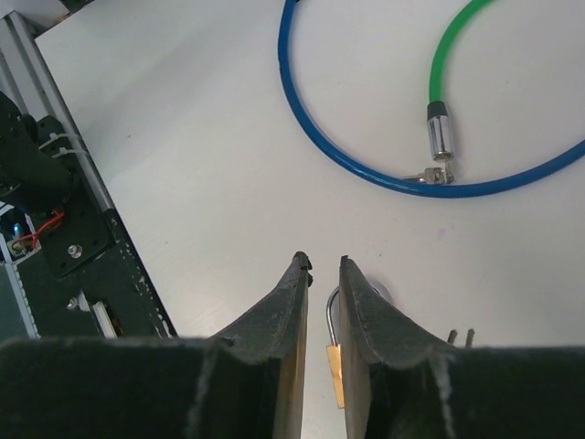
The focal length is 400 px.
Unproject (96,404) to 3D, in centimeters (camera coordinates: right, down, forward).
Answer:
(-1.6, 1.5, 3.3)

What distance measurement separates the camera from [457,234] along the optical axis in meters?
0.345

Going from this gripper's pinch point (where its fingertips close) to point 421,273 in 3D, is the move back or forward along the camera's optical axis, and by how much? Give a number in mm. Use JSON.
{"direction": "forward", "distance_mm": 193}

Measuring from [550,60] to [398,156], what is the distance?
0.607 ft

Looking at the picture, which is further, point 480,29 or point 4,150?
point 480,29

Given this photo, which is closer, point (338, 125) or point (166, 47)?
point (338, 125)

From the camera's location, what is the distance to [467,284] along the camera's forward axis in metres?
0.330

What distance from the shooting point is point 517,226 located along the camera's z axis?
1.095 feet

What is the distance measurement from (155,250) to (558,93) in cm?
43.2

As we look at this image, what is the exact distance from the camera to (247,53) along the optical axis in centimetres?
46.7

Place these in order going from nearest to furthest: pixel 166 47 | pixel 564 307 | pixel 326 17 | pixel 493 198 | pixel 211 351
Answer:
pixel 211 351 → pixel 564 307 → pixel 493 198 → pixel 326 17 → pixel 166 47

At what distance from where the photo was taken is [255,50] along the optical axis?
0.466 meters

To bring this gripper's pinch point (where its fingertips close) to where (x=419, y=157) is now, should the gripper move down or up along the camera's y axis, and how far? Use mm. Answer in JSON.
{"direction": "up", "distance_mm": 77}

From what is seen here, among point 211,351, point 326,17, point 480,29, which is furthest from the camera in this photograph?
point 326,17

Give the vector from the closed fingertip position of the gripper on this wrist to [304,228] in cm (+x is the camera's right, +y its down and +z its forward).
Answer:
(0.0, -0.9, 23.4)

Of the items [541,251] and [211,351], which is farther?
[541,251]

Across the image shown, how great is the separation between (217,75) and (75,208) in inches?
8.45

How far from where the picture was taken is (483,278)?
32.8 centimetres

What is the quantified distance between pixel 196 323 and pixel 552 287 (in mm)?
319

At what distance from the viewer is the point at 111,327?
0.400 metres

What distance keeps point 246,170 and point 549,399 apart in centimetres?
40.0

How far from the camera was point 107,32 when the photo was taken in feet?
1.751

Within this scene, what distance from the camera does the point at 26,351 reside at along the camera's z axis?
37 mm

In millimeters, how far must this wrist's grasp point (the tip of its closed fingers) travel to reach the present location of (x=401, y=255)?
222

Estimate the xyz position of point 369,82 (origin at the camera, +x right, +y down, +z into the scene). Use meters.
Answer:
(0.083, -0.146, 0.415)

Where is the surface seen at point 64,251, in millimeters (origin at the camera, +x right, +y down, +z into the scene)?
(-236, 33, 431)

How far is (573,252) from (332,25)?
1.137ft
